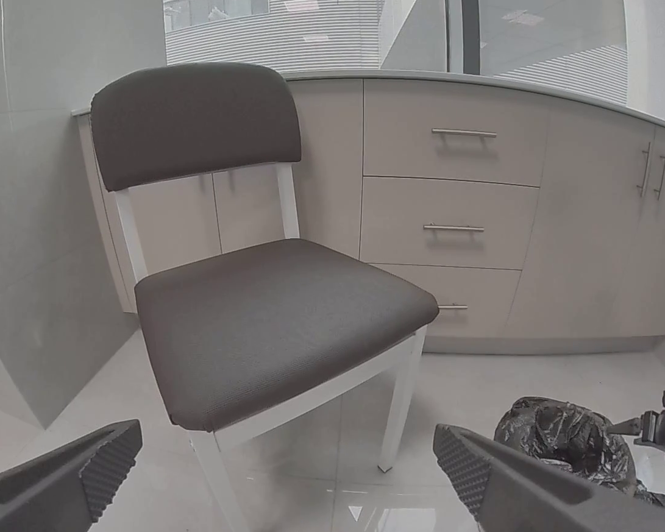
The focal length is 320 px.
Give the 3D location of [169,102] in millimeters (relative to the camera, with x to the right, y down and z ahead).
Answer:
(-264, -279, 449)

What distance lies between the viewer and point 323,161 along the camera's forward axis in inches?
28.52

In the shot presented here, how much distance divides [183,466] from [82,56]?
1.146m

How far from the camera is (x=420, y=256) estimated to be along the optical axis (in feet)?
2.680

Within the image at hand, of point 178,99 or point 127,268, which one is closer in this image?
point 178,99

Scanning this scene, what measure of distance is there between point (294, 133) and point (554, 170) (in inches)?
25.04

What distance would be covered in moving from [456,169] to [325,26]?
0.789 m

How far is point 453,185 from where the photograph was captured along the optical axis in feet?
2.407

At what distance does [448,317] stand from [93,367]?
1.097m

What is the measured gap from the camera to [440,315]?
887 millimetres

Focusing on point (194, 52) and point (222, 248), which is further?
point (194, 52)

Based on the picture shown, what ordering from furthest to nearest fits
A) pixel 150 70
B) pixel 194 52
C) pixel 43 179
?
pixel 194 52
pixel 43 179
pixel 150 70

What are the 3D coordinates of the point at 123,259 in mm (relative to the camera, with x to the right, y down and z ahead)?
(-647, -24, 849)

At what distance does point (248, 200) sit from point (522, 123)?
69.1 cm

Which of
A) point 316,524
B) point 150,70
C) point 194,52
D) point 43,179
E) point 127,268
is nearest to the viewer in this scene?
point 150,70

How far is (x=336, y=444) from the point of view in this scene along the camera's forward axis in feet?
2.263

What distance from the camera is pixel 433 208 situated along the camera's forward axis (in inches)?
29.93

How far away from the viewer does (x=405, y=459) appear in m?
0.658

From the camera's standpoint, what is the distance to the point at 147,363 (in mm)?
877

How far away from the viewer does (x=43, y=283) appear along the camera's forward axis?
1.959 ft

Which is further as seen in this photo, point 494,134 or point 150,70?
point 494,134

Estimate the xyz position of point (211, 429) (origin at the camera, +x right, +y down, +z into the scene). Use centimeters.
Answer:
(-10.6, 14.9, 25.1)

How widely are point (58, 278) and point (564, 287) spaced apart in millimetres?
1420
